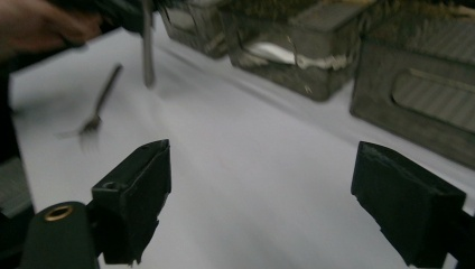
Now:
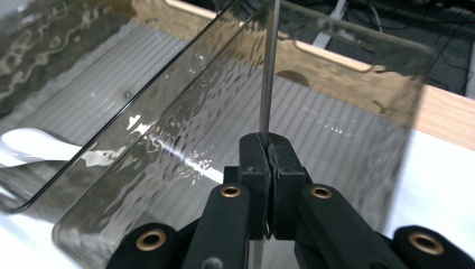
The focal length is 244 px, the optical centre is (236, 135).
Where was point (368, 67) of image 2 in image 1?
out of view
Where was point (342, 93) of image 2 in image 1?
out of view
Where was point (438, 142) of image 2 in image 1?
out of view
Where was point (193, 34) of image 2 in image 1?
out of view
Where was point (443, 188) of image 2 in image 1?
out of view
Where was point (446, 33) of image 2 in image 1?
out of view
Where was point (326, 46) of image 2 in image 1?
out of view
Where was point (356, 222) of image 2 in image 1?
on the gripper
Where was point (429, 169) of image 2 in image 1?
out of view
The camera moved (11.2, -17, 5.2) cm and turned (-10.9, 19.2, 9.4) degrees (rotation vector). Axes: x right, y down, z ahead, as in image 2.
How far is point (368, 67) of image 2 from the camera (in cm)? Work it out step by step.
Match in image 1: out of view, so can't triangulate
Depth by eye ≈ 24.0 cm
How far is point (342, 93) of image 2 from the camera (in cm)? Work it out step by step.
Match in image 1: out of view, so can't triangulate
Depth by eye ≈ 27.0 cm
